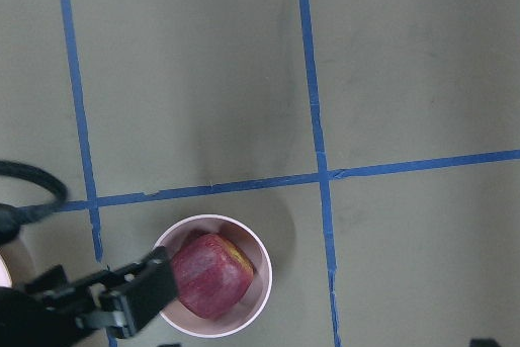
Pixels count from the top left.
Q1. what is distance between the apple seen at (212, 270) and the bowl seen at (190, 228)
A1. 5.3cm.

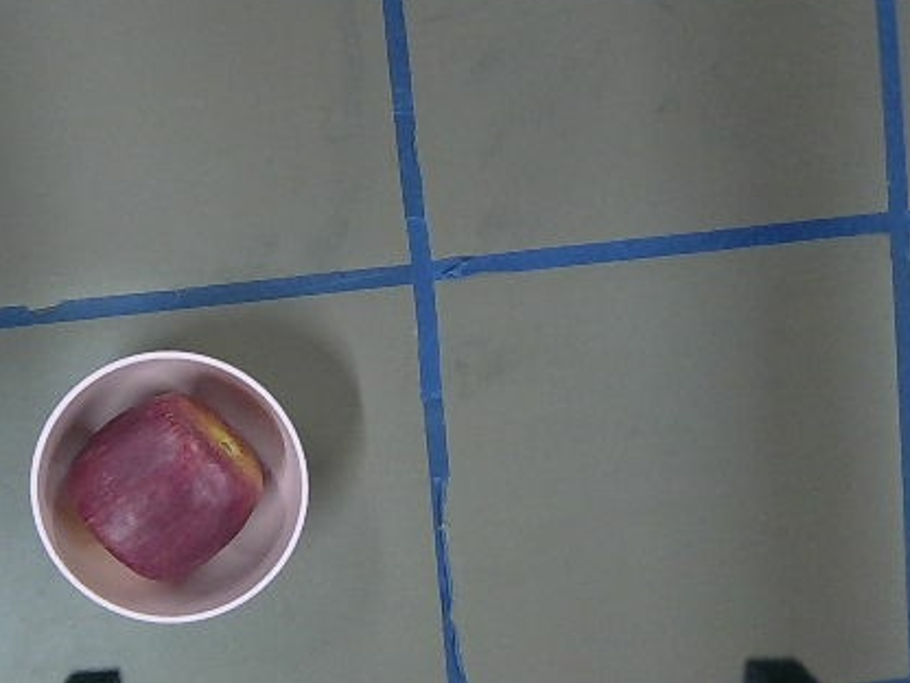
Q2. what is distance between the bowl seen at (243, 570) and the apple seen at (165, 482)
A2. 5.9cm.

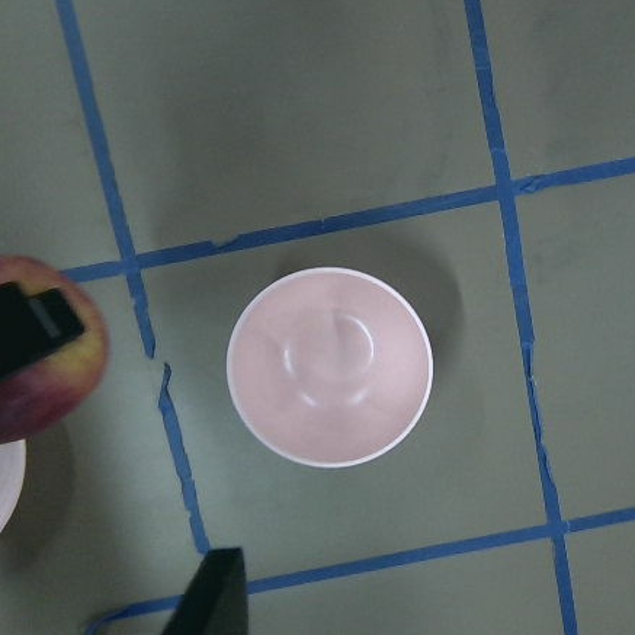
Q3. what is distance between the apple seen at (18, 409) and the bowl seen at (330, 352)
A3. 22.2cm.

